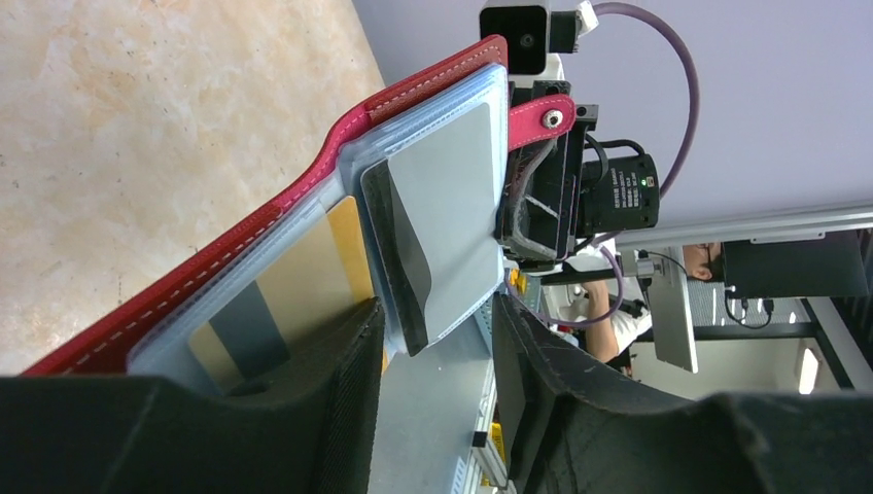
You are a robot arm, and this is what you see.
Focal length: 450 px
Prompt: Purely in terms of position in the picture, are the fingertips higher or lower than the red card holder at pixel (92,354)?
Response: higher

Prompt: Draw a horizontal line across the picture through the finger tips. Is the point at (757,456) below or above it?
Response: below

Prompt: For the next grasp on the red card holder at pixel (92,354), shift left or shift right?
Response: left

